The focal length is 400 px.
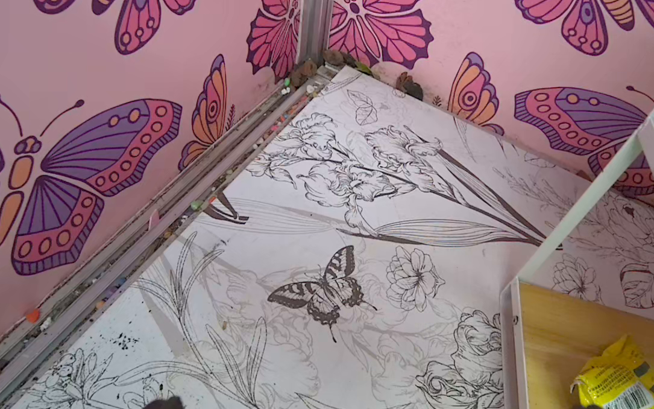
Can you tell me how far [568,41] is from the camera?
0.442 m

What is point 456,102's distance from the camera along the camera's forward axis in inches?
22.08

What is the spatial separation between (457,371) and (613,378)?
114 mm

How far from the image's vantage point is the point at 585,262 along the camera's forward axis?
0.403m

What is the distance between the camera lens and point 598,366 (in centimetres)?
26.1

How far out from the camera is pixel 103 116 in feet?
1.171

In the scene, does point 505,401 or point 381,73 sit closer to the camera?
point 505,401

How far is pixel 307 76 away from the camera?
57.5cm

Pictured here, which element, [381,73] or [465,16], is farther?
[381,73]

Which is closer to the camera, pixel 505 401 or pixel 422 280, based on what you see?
pixel 505 401

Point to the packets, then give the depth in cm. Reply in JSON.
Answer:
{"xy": [638, 404], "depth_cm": 24.9}

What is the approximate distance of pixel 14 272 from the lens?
1.147 feet

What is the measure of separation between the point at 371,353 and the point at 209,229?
18.0 centimetres

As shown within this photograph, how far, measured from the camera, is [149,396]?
0.303 m

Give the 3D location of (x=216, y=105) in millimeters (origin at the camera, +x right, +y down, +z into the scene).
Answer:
(-126, -108, 492)

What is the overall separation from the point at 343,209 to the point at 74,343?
0.240 metres

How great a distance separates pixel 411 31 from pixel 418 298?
0.349 metres

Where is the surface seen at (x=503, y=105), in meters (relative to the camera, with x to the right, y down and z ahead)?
(0.242, -0.127, 0.528)
